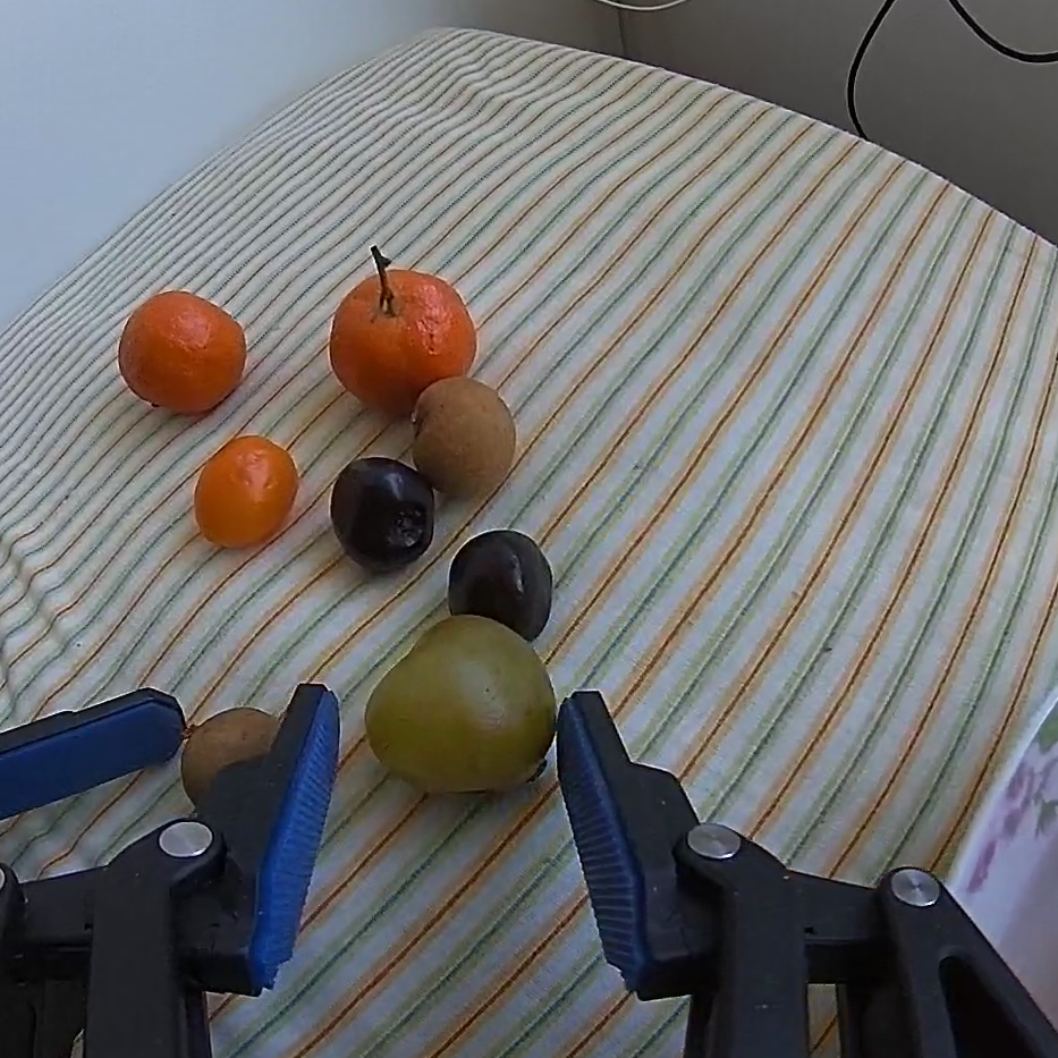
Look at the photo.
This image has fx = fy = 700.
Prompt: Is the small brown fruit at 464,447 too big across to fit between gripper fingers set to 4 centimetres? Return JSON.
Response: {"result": false}

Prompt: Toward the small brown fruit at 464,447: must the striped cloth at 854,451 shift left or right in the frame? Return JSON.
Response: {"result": "left"}

